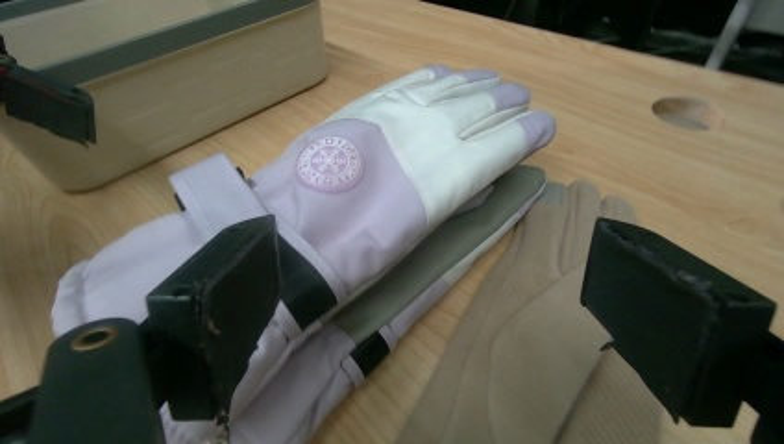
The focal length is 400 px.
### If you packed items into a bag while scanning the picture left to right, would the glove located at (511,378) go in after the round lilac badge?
yes

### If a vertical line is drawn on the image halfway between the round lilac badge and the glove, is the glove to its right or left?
right

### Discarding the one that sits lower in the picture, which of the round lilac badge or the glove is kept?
the round lilac badge

